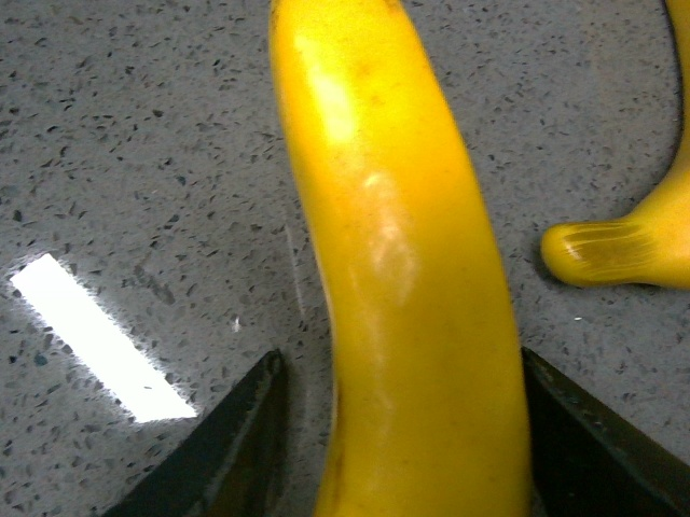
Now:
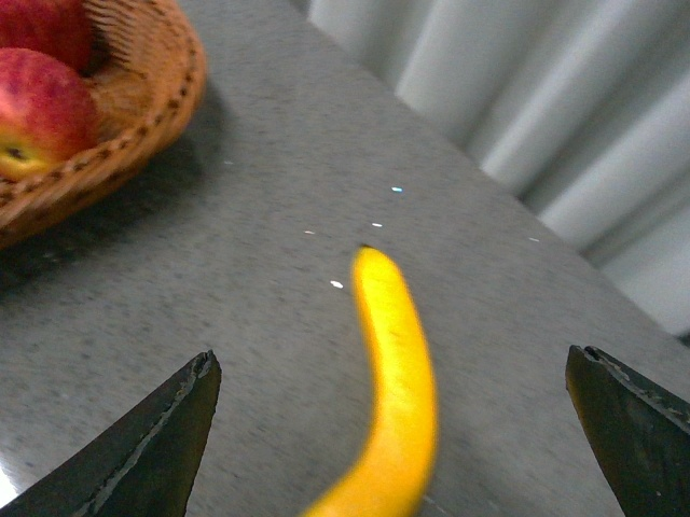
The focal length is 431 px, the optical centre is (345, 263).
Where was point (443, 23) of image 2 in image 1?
out of view
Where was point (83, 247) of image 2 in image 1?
out of view
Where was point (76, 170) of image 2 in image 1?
out of view
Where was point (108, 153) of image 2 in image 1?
out of view
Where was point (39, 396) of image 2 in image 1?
[147, 17]
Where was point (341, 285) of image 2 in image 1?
out of view
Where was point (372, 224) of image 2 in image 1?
out of view
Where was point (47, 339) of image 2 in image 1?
out of view
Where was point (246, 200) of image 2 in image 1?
out of view
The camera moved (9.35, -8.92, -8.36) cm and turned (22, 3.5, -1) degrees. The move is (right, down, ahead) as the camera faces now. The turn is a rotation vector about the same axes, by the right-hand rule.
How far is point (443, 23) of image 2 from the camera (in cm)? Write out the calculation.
Match in image 1: out of view, so can't triangulate
Depth by eye ≈ 37.4 cm
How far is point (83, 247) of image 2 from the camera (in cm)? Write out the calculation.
Match in image 1: out of view, so can't triangulate
Depth by eye ≈ 26.6 cm
